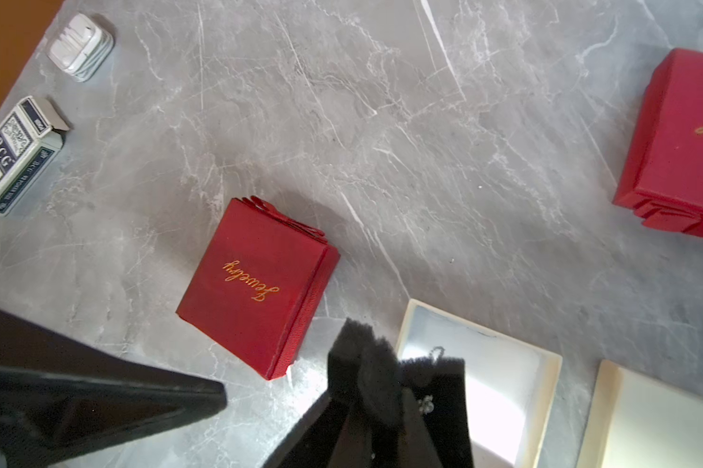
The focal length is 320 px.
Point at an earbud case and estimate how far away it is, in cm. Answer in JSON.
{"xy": [82, 47], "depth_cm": 33.2}
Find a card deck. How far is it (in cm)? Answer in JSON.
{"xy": [8, 160], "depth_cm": 31.5}
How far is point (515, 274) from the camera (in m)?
0.208
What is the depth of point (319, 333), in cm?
22.9
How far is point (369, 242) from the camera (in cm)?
23.5
